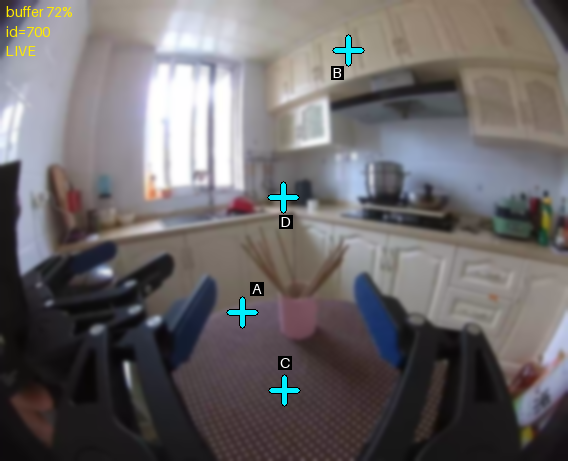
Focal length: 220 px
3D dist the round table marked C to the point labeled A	0.27 m
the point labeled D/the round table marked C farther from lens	the point labeled D
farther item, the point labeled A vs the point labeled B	the point labeled B
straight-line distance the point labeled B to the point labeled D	1.43 m
